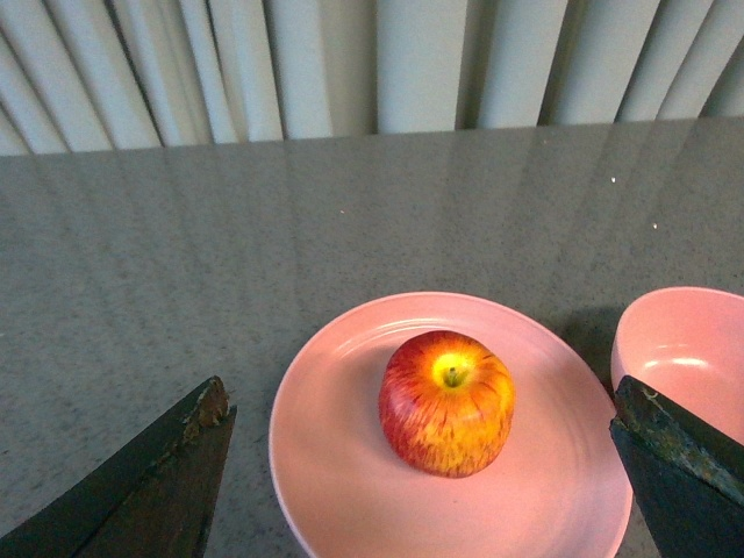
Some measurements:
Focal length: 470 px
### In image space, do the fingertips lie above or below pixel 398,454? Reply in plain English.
The fingertips appear above pixel 398,454 in the photo.

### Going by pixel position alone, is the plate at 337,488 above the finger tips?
No.

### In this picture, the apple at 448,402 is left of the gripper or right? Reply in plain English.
Should be right.

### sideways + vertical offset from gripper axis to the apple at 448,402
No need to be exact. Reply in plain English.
Aligning the claw with the apple at 448,402 in gripper coordinates takes 3 centimeters right and 9 centimeters down.

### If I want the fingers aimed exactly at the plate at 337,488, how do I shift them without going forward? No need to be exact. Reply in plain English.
3 centimeters left and 15 centimeters down in the gripper frame.

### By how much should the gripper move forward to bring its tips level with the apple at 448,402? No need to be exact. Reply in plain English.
9 centimeters from the fingertips.

